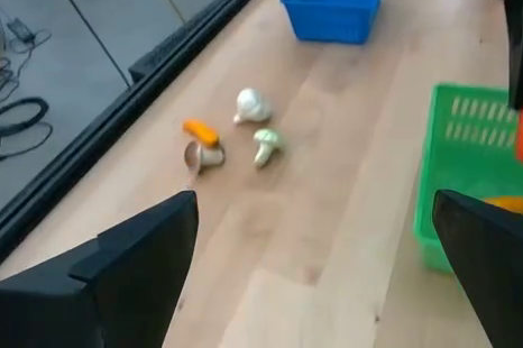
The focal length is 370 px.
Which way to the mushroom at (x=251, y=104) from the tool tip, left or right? left
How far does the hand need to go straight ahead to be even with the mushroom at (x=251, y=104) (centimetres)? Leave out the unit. 25.8
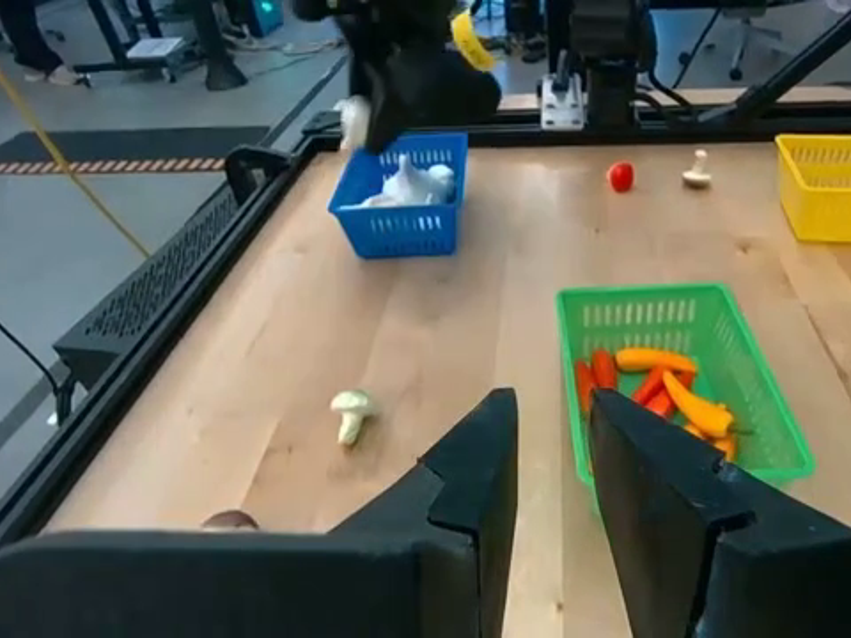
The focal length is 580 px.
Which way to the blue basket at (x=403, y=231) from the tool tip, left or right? left
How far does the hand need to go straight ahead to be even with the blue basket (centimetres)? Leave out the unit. 40.1
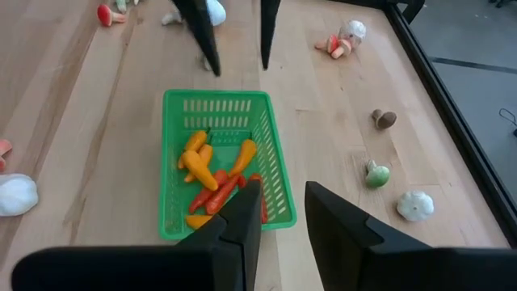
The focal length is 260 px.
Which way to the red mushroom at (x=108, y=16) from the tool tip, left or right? left
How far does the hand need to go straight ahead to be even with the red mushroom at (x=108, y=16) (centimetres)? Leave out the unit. 31.3
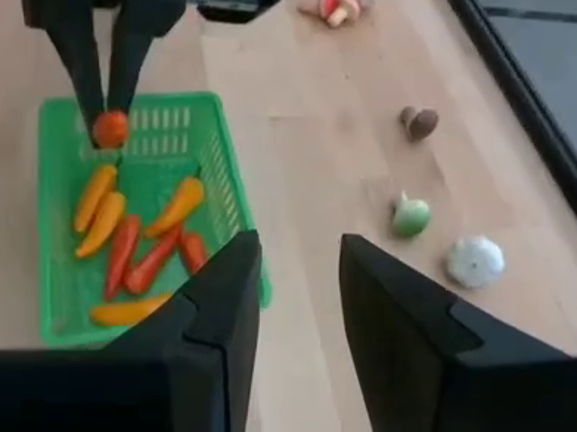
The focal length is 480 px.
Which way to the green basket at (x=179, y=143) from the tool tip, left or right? left
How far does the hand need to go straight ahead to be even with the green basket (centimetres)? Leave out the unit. 23.3
